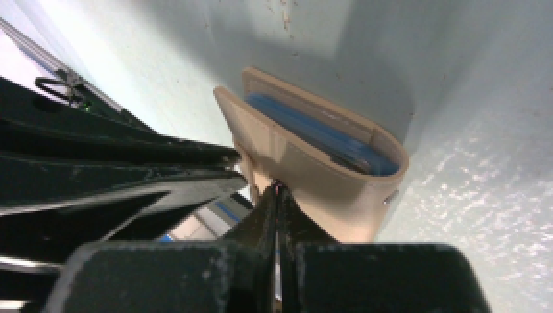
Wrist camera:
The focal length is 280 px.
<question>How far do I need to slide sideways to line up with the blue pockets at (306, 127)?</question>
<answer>right 0.011m</answer>
